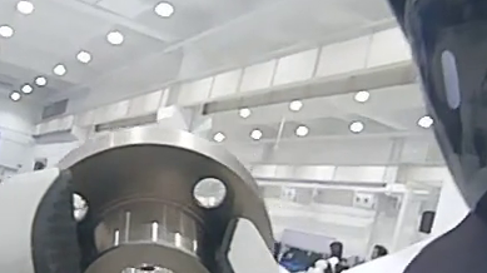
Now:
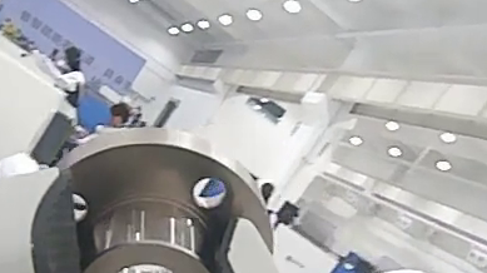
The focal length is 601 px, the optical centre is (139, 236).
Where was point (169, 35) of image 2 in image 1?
[13, 101]
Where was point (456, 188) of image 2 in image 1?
[320, 146]
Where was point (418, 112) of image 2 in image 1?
[261, 92]
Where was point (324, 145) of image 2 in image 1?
hidden
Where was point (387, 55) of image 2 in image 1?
[214, 53]
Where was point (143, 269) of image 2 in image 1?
moved
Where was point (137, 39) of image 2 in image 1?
out of view
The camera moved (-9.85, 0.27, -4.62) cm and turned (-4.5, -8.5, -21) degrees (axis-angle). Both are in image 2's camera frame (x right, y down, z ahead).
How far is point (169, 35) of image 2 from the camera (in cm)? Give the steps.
Match in image 1: (13, 101)
Lens distortion: small
With the camera's turn undone = (13, 101) rotated by (4.5, 8.5, 21) degrees = (166, 33)
Parallax in x = 166 − 169 = -3 px, too small to triangulate
Depth ≈ 765.8 cm
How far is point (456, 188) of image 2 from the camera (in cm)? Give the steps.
Match in image 1: (320, 146)
Lens distortion: small
With the camera's turn undone = (320, 146) rotated by (4.5, 8.5, 21) degrees = (455, 184)
Parallax in y = 184 − 188 = -4 px, too small to triangulate
Depth ≈ 751.7 cm
